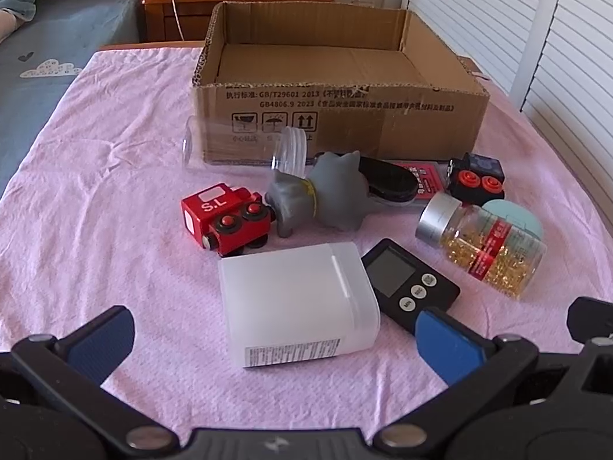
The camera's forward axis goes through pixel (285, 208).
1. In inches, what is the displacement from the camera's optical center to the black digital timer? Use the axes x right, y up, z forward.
(3.5, -2.0, 10.9)
